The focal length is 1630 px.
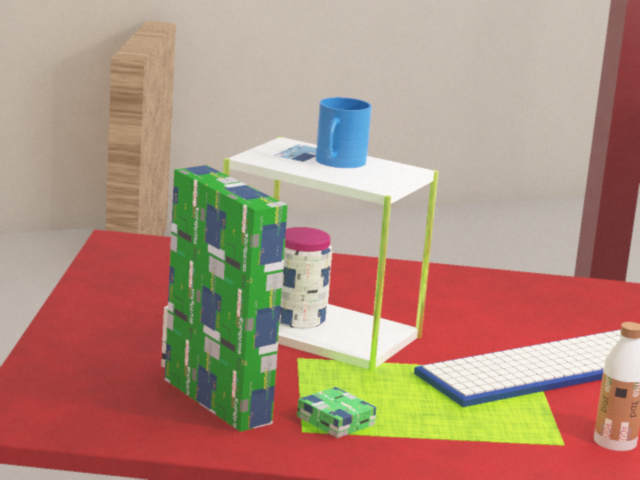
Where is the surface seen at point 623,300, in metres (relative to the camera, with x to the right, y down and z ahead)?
(0.538, 0.107, 2.895)

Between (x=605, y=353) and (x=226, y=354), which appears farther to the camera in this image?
(x=605, y=353)

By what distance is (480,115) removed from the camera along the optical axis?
5462mm

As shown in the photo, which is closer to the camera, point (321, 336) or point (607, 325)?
point (321, 336)

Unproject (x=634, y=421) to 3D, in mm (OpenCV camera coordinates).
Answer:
(444, 256, 2309)

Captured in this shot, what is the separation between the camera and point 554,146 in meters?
5.624

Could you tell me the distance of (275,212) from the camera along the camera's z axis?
2.201 meters

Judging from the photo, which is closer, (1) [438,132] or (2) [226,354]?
(2) [226,354]

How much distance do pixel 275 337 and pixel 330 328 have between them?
36.8cm

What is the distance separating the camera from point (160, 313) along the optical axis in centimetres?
267.8

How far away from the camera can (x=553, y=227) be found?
5.372 m

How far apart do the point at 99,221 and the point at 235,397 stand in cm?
282.1

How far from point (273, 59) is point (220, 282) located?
9.467ft

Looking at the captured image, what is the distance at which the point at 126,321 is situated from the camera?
2.635 meters

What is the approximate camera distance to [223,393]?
2305 mm

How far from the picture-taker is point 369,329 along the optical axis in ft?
8.654

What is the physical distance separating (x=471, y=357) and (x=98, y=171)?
261.8 cm
